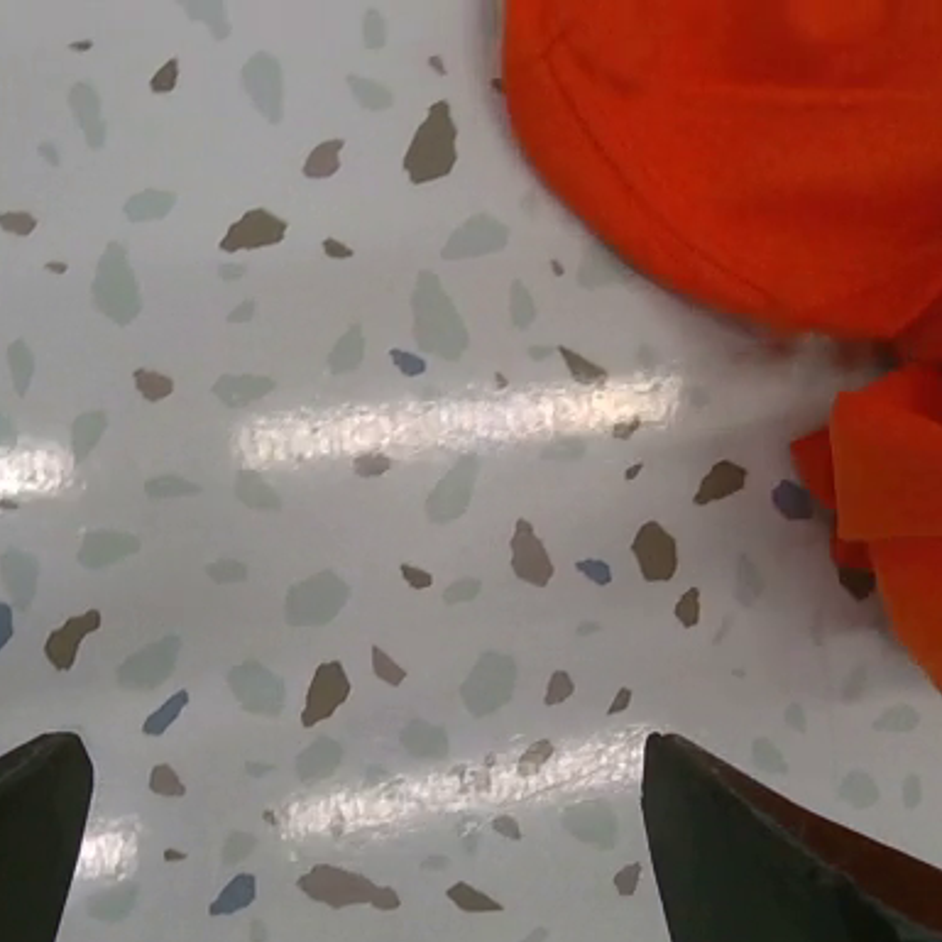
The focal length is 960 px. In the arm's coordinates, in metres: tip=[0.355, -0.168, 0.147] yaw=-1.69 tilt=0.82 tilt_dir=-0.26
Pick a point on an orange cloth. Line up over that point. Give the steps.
Orange cloth: at (933, 177)
Going straight down, the gripper lands at: (310, 663)
Gap right in the picture ≈ 0.162 m
Gap up in the picture ≈ 0.133 m
Picture right, in the arm's axes = (cos(yaw), sin(yaw)) = (cos(-1.69), sin(-1.69)) = (-0.119, -0.993)
Picture up, in the arm's axes = (-sin(yaw), cos(yaw)) = (0.993, -0.119)
Move = gap right × picture right + gap up × picture up = 0.162 × (-0.119, -0.993) + 0.133 × (0.993, -0.119) = (0.113, -0.177) m
Goal = tip + move = (0.355, -0.168) + (0.113, -0.177) = (0.468, -0.345) m
Distance to move = √(0.113² + (-0.177)²) = 0.210 m
Lined up already (within 0.02 m)? 0.210 ≥ 0.02, so no
